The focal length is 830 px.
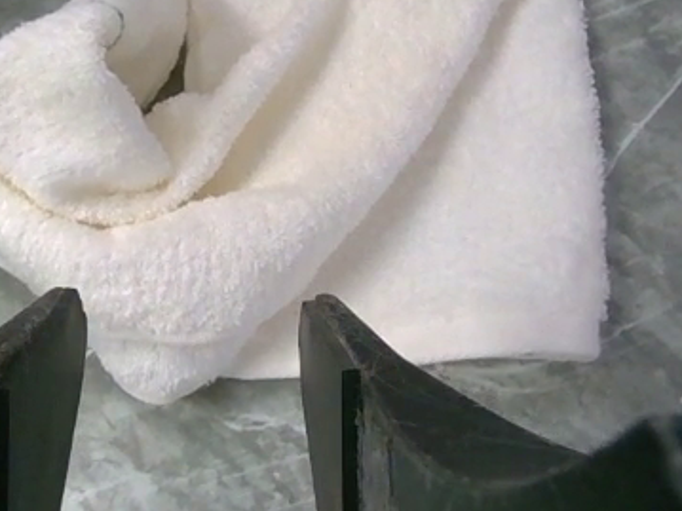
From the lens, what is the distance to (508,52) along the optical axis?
11.98 inches

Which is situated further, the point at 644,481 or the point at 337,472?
the point at 337,472

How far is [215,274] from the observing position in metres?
0.269

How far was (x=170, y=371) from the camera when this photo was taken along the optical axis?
0.905 feet

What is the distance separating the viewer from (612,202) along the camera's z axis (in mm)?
293

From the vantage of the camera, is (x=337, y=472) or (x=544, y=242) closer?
(x=337, y=472)

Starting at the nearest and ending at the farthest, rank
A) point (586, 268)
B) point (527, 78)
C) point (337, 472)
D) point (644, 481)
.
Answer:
point (644, 481) → point (337, 472) → point (586, 268) → point (527, 78)

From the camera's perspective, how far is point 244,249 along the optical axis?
273mm

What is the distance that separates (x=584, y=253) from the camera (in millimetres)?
283

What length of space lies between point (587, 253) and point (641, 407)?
50 mm

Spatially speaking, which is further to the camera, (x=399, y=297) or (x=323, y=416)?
(x=399, y=297)

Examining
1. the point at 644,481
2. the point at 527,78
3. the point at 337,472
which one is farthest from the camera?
the point at 527,78

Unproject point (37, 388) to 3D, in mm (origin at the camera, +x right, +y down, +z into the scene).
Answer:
(-43, 19, 112)

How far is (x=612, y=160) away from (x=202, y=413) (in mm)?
169

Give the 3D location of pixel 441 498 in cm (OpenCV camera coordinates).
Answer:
(0.7, 1.7, 6.0)

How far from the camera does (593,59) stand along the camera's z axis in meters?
0.307

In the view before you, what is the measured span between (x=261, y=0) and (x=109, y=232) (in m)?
0.117

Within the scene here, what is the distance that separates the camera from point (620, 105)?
11.83 inches

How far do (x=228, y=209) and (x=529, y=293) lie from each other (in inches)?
4.06

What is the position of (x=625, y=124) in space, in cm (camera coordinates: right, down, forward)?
(9.7, -4.6, 29.8)

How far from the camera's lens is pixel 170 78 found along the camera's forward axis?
322mm

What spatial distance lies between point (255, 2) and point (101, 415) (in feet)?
0.564

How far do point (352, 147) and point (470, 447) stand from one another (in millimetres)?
226
